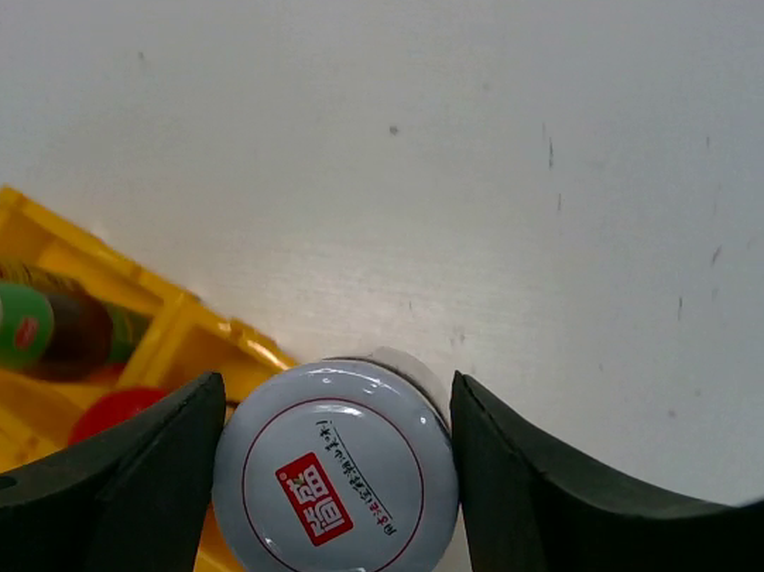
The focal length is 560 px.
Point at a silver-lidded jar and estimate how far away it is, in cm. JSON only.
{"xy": [335, 482], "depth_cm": 12.5}
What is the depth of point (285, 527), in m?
0.128
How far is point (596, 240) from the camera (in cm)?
37.3
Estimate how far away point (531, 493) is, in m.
0.079
